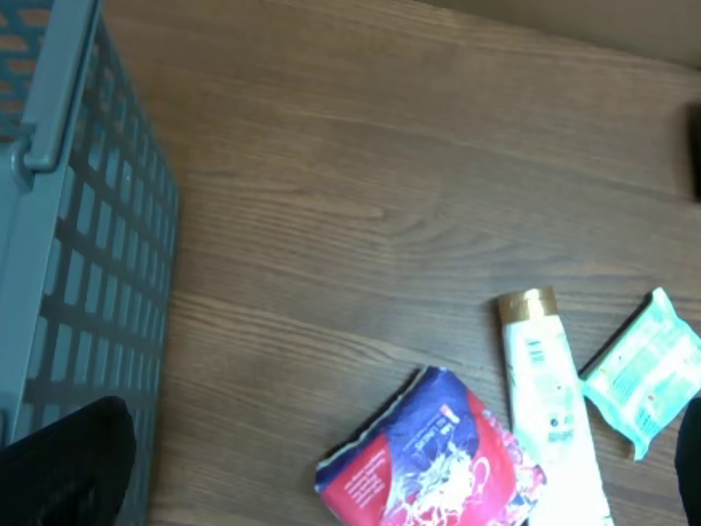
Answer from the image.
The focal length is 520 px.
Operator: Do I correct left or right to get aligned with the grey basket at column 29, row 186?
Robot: left
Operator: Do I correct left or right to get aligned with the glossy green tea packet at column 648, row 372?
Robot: right
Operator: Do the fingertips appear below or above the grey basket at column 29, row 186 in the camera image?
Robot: below
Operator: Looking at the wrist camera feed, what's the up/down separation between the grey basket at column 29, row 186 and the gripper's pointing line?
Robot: up 0.4 centimeters
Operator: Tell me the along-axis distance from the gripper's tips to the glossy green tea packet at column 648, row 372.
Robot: 28.4 centimeters
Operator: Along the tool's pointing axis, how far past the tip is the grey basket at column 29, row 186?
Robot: 11.8 centimeters
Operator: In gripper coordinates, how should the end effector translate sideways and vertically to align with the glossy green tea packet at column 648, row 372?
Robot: right 21.8 centimeters; down 22.6 centimeters
